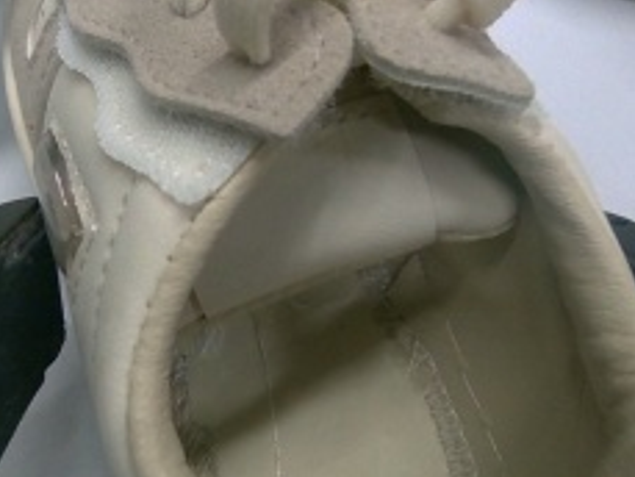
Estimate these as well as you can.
What distance separates the spot at (x=481, y=51) from the camera?
a: 3.3 centimetres b: 12.3 centimetres c: 6.4 centimetres d: 23.7 centimetres
Answer: c
Is the spot at (x=522, y=142) nearer to the point the photo was taken from than the spot at (x=300, y=367)?
a: Yes b: No
Answer: a
please estimate depth for the spot at (x=348, y=203)
a: 6.9 centimetres b: 1.4 centimetres c: 3.1 centimetres
Answer: a
Can you tell how far the spot at (x=334, y=445) is from the camera?
a: 10.0 centimetres b: 15.5 centimetres
Answer: a
From the spot at (x=334, y=445), how far is the spot at (x=392, y=142)?
a: 2.6 centimetres b: 5.4 centimetres
Answer: b
Please determine whether the spot at (x=392, y=142) is closer to the camera than the spot at (x=409, y=472).
a: Yes b: No
Answer: a
distance the spot at (x=300, y=367) and the spot at (x=522, y=142)
a: 9.1 centimetres b: 5.4 centimetres
Answer: b
